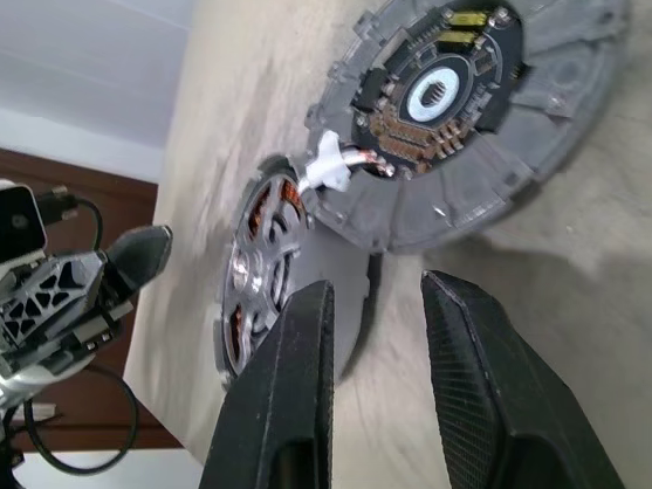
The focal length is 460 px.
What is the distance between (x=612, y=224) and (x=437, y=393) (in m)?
0.047

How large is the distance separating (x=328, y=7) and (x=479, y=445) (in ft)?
0.765

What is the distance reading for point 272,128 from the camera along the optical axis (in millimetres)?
282

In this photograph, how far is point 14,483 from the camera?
1.052ft

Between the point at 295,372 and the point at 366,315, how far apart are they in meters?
0.087

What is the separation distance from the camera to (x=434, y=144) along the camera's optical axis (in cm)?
11.5

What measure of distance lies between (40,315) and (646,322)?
245mm

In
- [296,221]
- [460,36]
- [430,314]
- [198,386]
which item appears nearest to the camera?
[430,314]

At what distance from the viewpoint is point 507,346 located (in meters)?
0.070

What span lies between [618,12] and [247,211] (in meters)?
0.142

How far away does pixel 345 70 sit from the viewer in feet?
0.500

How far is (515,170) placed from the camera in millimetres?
94

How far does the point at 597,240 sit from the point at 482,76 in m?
0.046

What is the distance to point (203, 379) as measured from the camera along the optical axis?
319mm

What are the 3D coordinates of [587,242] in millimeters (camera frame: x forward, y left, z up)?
(92, -53, 0)

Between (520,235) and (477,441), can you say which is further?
(520,235)

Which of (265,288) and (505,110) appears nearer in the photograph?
(505,110)

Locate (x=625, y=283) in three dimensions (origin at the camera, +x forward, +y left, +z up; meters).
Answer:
(0.085, -0.056, -0.007)

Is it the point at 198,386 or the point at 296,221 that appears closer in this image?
the point at 296,221

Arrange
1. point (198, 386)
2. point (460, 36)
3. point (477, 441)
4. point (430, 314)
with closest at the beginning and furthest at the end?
point (477, 441), point (430, 314), point (460, 36), point (198, 386)

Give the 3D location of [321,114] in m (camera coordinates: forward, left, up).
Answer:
(0.155, 0.001, 0.044)

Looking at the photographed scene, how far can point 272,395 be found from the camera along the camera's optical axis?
0.064 meters

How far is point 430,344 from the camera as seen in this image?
88 mm
